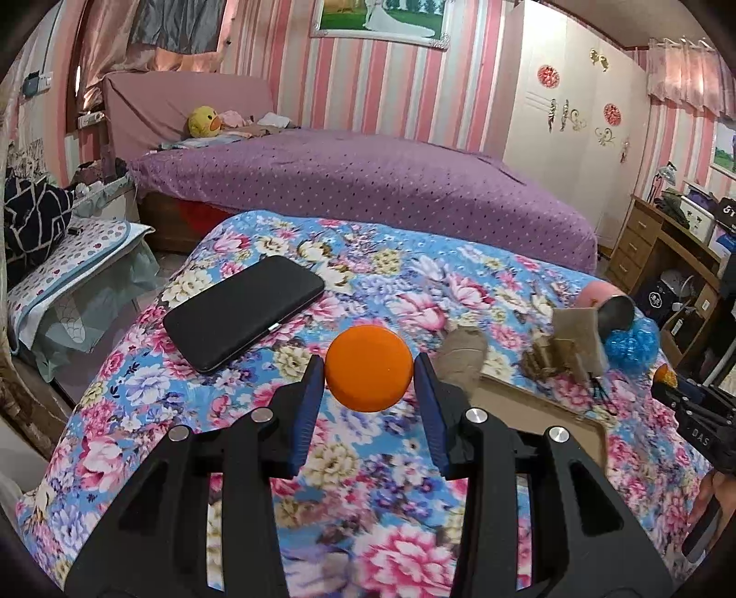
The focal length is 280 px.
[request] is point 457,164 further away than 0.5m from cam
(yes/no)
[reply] Yes.
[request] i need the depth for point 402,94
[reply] 2.22m.
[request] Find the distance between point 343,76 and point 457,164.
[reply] 1.83m.
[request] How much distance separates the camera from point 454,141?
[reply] 2.42m.
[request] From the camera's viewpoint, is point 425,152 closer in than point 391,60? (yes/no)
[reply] Yes.
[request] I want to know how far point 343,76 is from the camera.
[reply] 2.16m.
